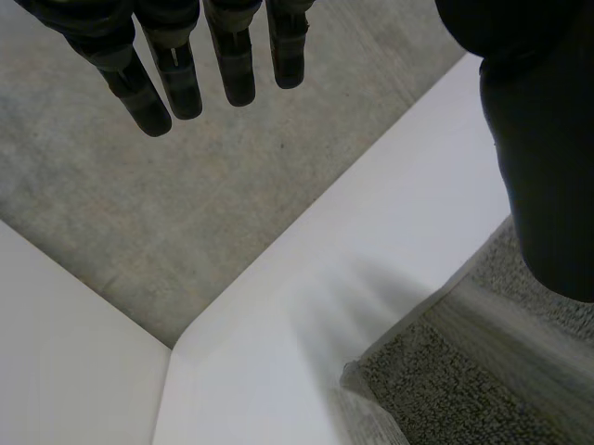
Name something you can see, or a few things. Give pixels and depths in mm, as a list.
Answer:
- grey floor (187,205): 559 mm

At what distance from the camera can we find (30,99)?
485mm

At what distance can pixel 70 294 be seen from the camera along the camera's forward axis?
49.6cm

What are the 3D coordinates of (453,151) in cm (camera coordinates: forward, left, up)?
(39.1, -16.7, 8.0)

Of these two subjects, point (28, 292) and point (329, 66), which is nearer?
point (28, 292)

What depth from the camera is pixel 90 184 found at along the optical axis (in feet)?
1.719

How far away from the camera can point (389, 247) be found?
0.341 m

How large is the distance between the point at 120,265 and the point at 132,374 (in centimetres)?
16.9

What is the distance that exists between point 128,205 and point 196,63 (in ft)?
0.754

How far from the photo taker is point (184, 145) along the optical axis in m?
0.539

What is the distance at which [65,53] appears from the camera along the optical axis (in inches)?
18.99

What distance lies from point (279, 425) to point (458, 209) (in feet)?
0.734

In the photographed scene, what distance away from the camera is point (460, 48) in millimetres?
598

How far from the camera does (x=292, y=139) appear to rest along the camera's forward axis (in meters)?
0.571

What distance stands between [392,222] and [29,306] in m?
0.427

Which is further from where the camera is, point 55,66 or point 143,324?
point 143,324

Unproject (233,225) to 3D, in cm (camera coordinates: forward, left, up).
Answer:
(58.0, 10.2, 0.0)

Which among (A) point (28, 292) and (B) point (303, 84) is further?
(B) point (303, 84)
